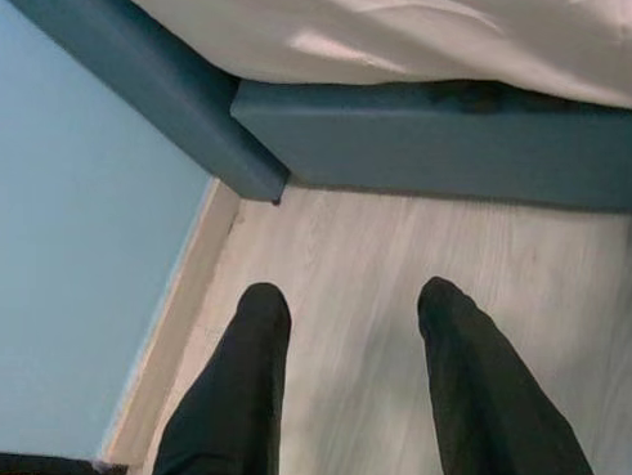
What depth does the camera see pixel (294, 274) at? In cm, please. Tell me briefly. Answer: Seen from the camera, pixel (294, 274) lies at a depth of 79.9cm.
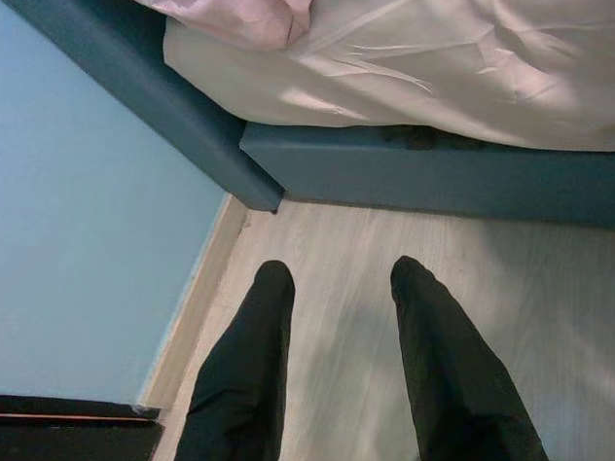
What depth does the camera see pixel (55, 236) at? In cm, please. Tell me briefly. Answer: Seen from the camera, pixel (55, 236) lies at a depth of 54.7cm.
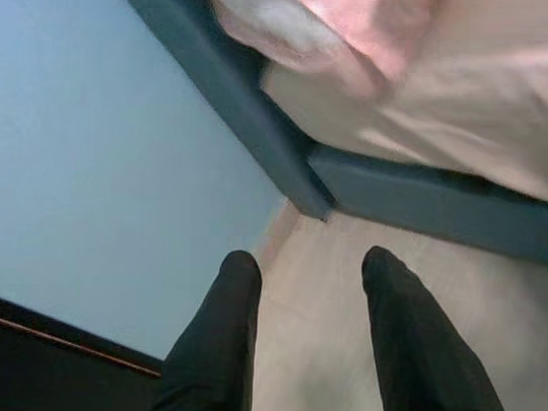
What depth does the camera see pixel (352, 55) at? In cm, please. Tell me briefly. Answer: Seen from the camera, pixel (352, 55) lies at a depth of 44.8cm.
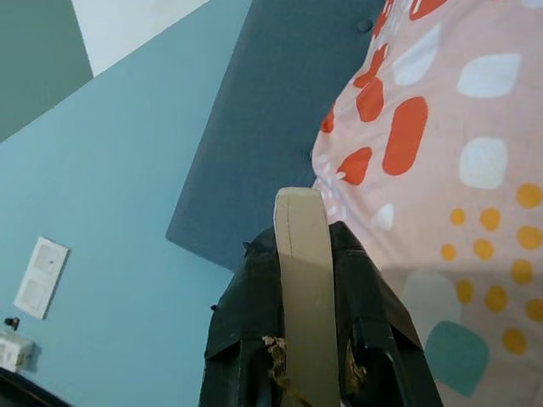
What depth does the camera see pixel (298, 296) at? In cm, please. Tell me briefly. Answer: Seen from the camera, pixel (298, 296) lies at a depth of 7.7cm.
